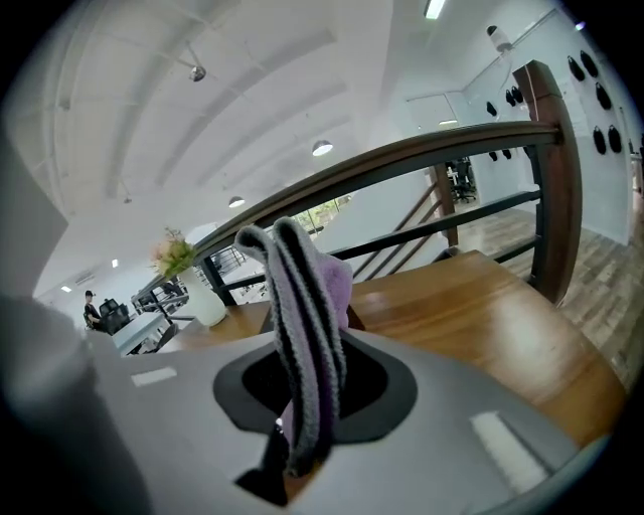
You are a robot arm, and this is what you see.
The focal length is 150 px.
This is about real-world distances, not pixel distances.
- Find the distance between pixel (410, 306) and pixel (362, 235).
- approx 1.83 meters
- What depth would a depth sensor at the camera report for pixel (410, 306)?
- It's 0.24 meters away.
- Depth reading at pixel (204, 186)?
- Maybe 4.80 meters.
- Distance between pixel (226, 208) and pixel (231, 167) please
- Around 1.73 meters, point to point.
